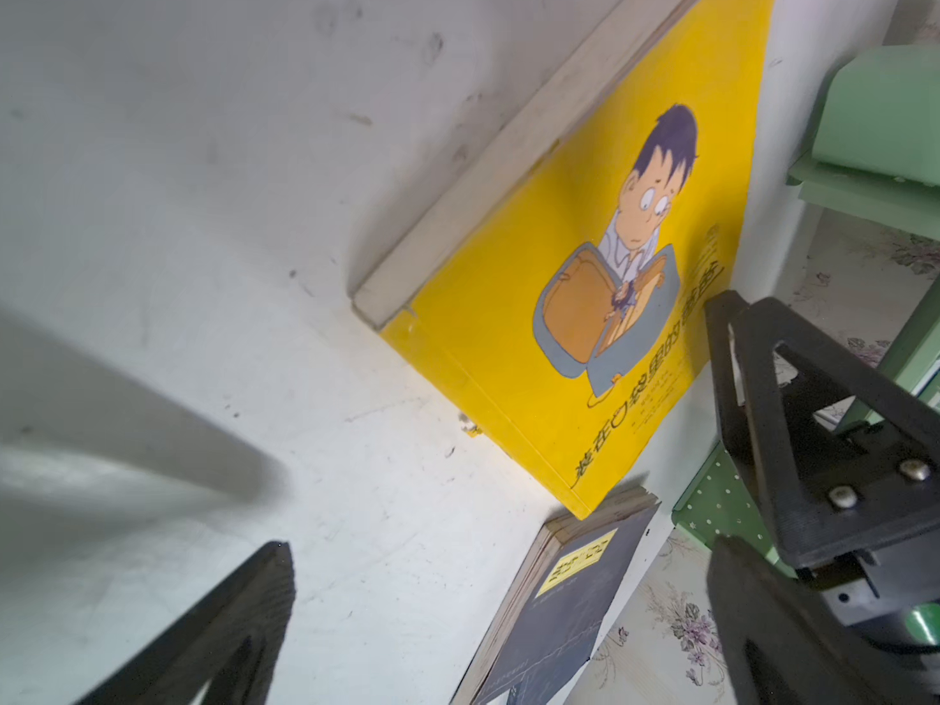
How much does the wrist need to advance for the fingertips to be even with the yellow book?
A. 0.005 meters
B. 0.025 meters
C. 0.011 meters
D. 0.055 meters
D
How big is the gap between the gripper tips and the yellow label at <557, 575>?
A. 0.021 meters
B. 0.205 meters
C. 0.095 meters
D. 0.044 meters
B
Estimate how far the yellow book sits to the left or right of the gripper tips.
Right 0.015 meters
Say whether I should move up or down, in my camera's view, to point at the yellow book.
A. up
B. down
A
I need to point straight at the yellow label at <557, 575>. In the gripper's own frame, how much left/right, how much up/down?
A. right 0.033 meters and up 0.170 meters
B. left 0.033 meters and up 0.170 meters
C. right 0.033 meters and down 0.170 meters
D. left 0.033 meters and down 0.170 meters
C
